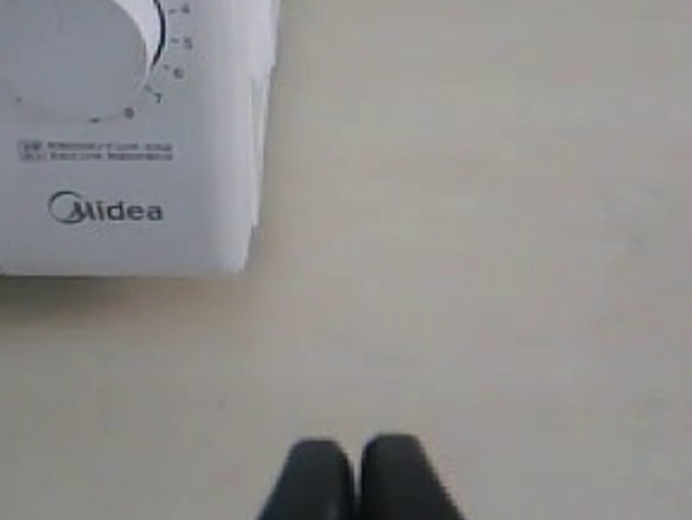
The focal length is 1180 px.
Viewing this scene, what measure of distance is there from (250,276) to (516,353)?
0.095m

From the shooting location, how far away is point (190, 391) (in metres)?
0.363

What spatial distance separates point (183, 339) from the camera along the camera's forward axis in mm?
382

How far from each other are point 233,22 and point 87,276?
102 millimetres

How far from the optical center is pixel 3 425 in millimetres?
352

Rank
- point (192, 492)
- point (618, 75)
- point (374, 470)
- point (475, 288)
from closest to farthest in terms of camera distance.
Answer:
point (374, 470), point (192, 492), point (475, 288), point (618, 75)

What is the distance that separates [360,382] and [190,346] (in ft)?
0.186

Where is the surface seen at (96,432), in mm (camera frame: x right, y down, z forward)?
(-73, 50, 349)

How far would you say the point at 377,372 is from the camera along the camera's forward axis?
36.9cm

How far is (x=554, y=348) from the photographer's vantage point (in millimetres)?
378

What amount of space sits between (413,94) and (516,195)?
0.085m

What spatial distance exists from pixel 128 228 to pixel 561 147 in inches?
7.53

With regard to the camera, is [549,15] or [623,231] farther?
[549,15]

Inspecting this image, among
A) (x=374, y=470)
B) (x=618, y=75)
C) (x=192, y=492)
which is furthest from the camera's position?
(x=618, y=75)

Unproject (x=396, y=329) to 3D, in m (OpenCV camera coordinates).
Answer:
(0.016, 0.023, 0.386)

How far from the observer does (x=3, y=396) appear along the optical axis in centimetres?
36.2

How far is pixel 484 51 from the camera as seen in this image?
53.8cm

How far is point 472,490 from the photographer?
13.08 inches

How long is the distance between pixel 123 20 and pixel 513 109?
0.231m

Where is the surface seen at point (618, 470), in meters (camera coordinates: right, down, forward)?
(0.077, 0.060, 0.338)

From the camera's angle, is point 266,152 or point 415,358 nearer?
point 415,358

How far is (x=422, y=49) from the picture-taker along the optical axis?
0.540 m
